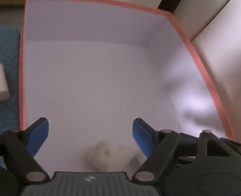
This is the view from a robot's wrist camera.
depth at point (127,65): 38.5 centimetres
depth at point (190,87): 32.3 centimetres
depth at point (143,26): 36.8 centimetres
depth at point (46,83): 29.2 centimetres
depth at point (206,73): 29.7 centimetres
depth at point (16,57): 28.2 centimetres
